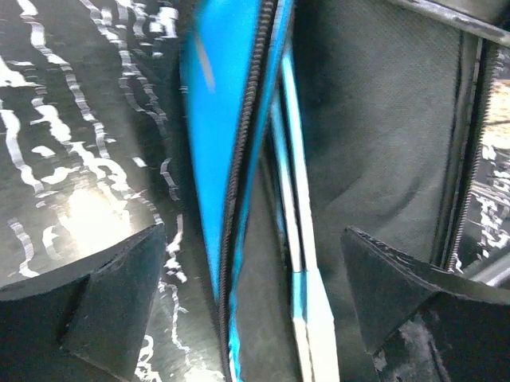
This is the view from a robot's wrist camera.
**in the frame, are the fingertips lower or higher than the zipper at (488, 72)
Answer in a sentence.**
The fingertips are lower in the frame.

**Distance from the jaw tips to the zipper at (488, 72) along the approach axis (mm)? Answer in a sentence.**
The forward distance from the fingertips along the gripper's axis to the zipper at (488, 72) is 44 millimetres.

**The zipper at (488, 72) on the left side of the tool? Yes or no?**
No.

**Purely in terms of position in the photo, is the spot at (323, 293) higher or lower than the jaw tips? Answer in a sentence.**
The spot at (323, 293) is lower in the photo.

